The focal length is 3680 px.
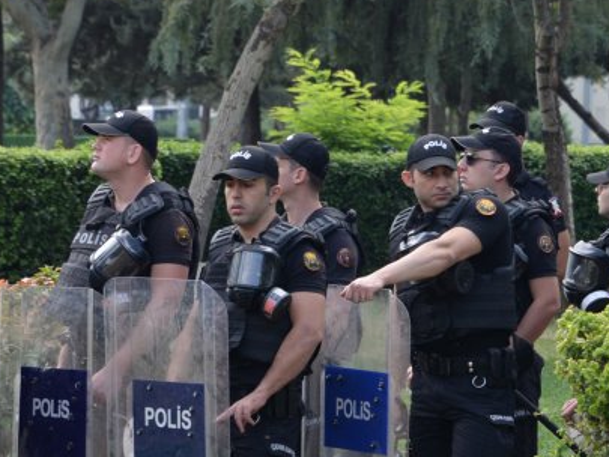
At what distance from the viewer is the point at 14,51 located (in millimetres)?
76463

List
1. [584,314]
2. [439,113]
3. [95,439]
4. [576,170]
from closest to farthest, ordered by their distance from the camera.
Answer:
[584,314]
[95,439]
[576,170]
[439,113]

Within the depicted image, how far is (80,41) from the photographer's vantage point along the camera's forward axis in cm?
7094

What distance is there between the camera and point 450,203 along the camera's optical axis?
14900 mm

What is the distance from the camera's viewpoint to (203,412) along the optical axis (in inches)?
555

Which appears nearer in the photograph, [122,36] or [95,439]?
[95,439]

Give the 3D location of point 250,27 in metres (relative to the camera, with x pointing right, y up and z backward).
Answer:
(-0.77, 2.86, -52.60)

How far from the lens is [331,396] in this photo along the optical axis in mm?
14702

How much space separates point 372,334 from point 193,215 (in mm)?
947

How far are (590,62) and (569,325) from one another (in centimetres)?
4915

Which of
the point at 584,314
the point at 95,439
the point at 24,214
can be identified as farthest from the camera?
the point at 24,214

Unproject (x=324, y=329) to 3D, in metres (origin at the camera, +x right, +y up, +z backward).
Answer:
(0.08, -0.40, -14.47)

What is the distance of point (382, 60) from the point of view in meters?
54.1

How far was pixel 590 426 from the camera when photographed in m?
12.1

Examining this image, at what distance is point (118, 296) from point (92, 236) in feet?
2.63

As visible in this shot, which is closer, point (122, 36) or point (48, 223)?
point (48, 223)

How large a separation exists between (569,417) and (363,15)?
4017 cm

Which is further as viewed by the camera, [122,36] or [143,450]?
[122,36]

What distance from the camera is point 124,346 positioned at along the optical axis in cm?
1425

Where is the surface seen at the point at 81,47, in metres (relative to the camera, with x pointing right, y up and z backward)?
(-4.30, 3.50, -71.24)

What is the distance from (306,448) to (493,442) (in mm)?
751

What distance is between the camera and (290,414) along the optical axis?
14.4 meters

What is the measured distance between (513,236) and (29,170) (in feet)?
70.6
